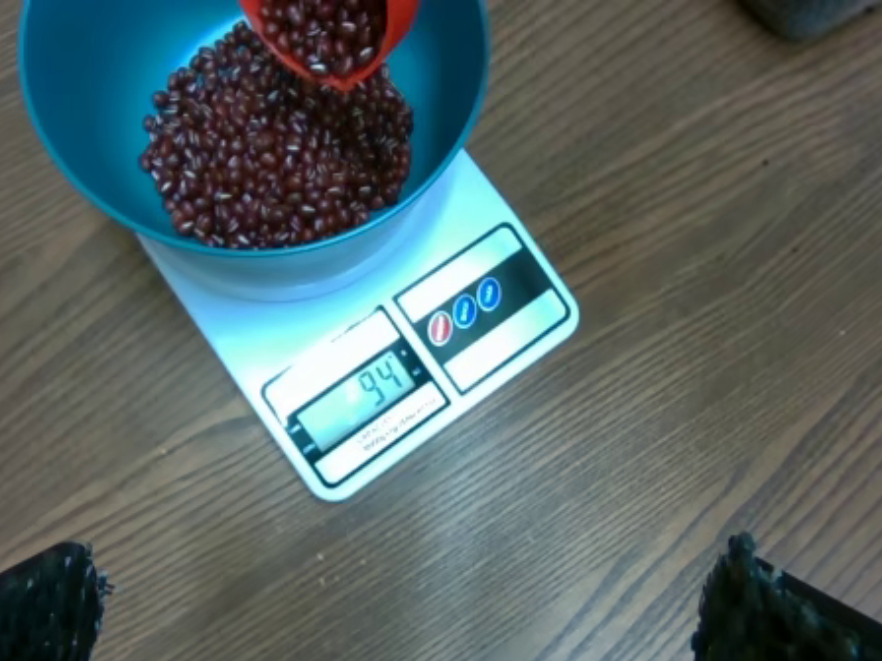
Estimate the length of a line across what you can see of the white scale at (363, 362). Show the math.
Real size: about 15.2 cm
Opposite edges: (233, 375), (499, 192)
Size in the image = sqrt((499 - 233)^2 + (375 - 192)^2) = 323 px
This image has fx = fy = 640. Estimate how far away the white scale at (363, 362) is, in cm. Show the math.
Depth = focal length * real size / size in the image = 640 * 15.2 / 323 = 30.1 cm
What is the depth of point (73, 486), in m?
0.295
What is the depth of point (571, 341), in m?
0.322
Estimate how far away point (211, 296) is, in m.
0.291
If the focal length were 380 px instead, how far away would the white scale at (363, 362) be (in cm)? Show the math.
Depth = focal length * real size / size in the image = 380 * 15.2 / 323 = 17.9 cm
